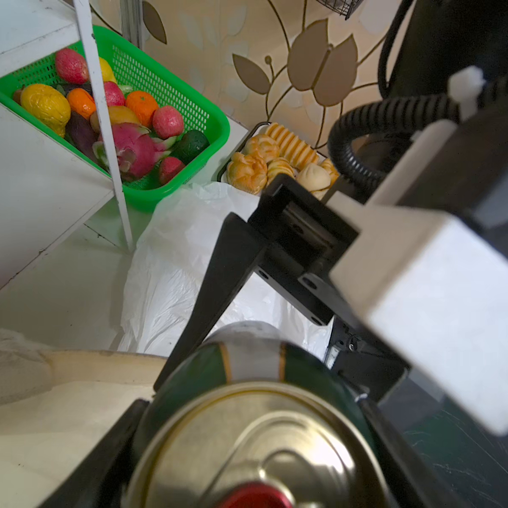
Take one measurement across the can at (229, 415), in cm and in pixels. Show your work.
Physical size ≈ 5.4 cm
Edge pixels: (144, 415), (361, 415)
Size in the image = 361 - 144 = 217 px
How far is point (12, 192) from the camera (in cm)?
30.8
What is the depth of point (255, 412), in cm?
6.5
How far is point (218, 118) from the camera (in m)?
0.556
